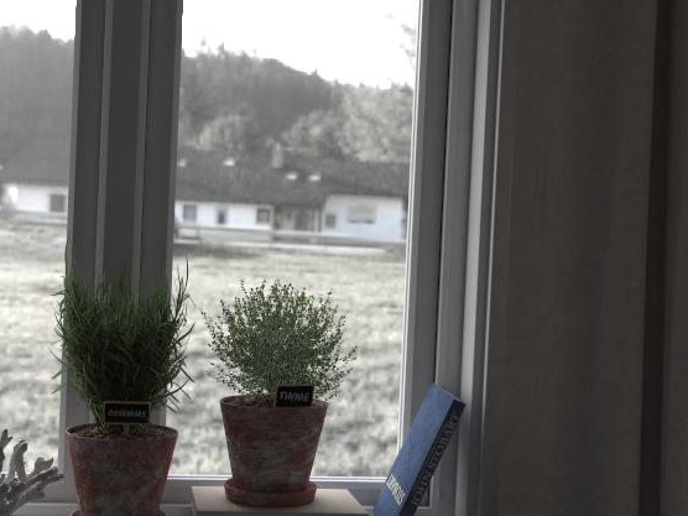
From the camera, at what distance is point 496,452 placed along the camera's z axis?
1.60 metres

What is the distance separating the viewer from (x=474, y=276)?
1627 mm

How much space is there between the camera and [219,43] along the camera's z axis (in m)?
1.67

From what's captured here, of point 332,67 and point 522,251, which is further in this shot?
point 332,67

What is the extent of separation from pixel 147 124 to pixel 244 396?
428 millimetres

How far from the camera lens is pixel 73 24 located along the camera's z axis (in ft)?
5.37

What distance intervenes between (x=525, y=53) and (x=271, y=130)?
15.9 inches

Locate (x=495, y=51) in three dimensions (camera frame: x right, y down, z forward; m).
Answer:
(0.22, -0.30, 1.61)

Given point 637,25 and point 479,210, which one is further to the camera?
point 479,210

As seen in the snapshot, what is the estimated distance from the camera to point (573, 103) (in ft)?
5.04

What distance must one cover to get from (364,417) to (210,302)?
299 millimetres

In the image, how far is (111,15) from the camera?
160 centimetres

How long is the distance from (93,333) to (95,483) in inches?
8.1

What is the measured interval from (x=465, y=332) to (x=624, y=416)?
0.92 ft

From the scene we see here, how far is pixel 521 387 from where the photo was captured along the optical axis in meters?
1.53

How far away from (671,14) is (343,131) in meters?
0.51

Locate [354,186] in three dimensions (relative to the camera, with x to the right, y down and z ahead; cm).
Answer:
(2, -11, 170)

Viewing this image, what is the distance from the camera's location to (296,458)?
1.52m

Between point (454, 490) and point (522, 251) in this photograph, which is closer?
point (522, 251)

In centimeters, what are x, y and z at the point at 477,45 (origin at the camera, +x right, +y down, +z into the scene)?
(20, -32, 167)

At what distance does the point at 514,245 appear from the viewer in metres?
1.53
